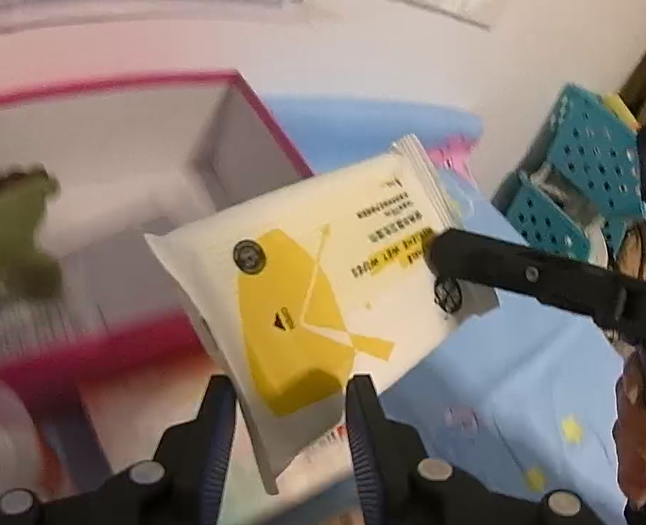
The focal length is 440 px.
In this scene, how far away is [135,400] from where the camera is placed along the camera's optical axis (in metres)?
0.177

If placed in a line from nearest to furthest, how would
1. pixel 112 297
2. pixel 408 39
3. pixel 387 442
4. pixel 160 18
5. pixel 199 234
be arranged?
pixel 387 442
pixel 199 234
pixel 112 297
pixel 160 18
pixel 408 39

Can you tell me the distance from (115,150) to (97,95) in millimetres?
53

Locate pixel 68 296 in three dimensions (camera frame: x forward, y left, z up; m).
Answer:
(0.235, 0.154, -0.020)

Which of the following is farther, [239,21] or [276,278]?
[239,21]

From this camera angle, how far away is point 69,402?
18.3cm

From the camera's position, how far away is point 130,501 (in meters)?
0.063

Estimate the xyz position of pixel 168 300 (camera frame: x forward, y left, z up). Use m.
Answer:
(0.269, 0.099, -0.024)

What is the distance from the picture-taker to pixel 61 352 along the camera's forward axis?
14.4 cm

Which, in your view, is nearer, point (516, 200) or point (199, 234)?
point (199, 234)

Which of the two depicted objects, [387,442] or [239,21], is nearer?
[387,442]

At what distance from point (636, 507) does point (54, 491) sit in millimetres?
273

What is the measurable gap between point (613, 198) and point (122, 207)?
0.797m

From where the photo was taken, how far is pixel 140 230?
29.6 cm

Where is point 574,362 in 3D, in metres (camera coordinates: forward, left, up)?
(0.389, -0.259, -0.098)

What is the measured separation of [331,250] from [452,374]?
0.739ft

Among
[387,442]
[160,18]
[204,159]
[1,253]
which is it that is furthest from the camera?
[204,159]

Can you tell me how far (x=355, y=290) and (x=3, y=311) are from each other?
0.208 metres

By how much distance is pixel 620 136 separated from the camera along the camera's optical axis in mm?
643

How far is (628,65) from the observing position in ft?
2.586

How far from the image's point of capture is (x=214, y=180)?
35.3cm

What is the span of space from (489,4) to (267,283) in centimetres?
49.1

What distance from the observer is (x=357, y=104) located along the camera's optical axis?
450mm
